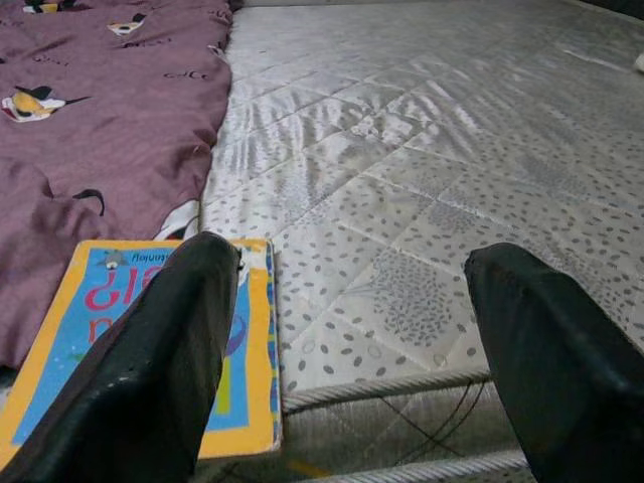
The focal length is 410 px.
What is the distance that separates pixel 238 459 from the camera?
255 millimetres

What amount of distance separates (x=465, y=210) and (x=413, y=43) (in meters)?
0.668

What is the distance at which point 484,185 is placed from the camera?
48.2 centimetres

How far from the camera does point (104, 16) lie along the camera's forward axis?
1.030 meters

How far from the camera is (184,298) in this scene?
0.070 metres

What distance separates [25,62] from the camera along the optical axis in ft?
2.617

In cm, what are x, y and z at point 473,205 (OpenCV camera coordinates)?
(16.7, -3.6, 45.2)

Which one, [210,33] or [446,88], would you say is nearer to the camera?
[446,88]

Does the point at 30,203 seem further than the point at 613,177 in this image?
No

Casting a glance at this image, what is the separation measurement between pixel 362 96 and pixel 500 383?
67.6 cm

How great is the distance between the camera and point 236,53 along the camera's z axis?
0.908m

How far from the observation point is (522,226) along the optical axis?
16.57 inches

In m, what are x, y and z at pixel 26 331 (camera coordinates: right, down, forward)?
(-0.213, 0.067, 0.298)

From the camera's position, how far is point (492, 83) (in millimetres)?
756

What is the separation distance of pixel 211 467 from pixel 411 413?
14.1 centimetres

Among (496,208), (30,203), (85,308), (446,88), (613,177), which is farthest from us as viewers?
(446,88)

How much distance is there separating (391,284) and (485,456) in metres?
0.146
